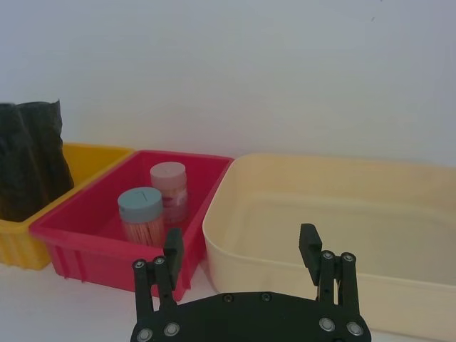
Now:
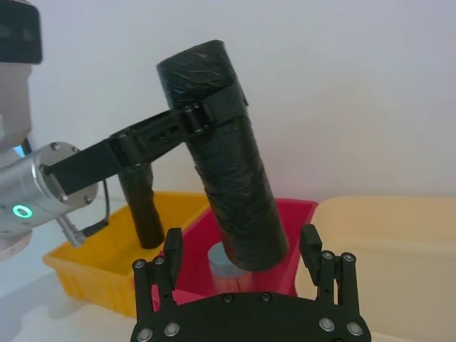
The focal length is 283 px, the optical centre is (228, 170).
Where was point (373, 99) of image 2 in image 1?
[291, 64]
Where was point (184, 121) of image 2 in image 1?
moved
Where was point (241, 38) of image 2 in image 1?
out of view
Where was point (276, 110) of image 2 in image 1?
[201, 65]
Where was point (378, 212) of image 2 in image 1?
[286, 170]
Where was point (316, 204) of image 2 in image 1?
[232, 159]
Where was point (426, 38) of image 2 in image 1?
[339, 11]
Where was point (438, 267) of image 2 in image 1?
[328, 216]
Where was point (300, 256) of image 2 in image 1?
[210, 203]
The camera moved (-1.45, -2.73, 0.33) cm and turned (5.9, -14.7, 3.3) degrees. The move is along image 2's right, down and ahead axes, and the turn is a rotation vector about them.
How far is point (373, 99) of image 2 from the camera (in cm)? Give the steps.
In image 1: (291, 64)
Lens distortion: small
With the camera's turn undone = (291, 64) rotated by (-5.9, 14.7, -3.3) degrees = (364, 82)
Disparity in y = 82 − 99 = -17 px
Pixels from centre = 82 − 170 = -88 px
Depth = (focal length × move down − pixels from centre × move ahead) / disparity = (283 × (-2.73) − (-88) × 0.33) / (-17) = (-772.59 − (-29.04)) / (-17) = -743.55 / (-17) = 43.7 cm
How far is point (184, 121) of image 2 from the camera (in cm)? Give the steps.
In image 1: it moved, so can't triangulate
Depth ≈ 17.1 cm
